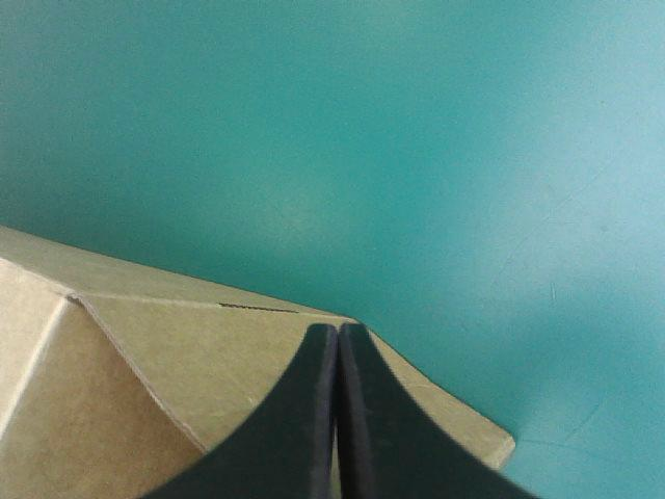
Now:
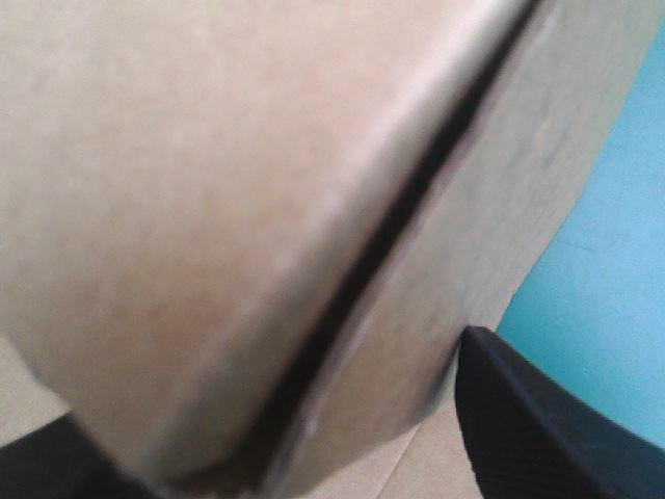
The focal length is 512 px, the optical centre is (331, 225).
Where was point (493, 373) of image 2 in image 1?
on the gripper
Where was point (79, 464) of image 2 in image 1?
on the gripper
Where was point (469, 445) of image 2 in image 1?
on the gripper
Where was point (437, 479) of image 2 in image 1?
out of view
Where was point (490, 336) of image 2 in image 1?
on the gripper
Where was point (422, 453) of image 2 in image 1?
out of view
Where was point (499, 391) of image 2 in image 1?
on the gripper
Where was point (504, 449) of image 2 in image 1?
on the gripper
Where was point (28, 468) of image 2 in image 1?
on the gripper
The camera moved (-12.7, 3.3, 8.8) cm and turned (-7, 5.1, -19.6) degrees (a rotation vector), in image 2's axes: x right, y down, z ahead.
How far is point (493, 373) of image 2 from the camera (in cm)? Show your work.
Same point in image 1: it moves with the camera, so can't triangulate
Depth by eye ≈ 9.8 cm
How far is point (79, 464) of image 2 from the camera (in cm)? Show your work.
Same point in image 1: it moves with the camera, so can't triangulate
Depth by eye ≈ 6.5 cm
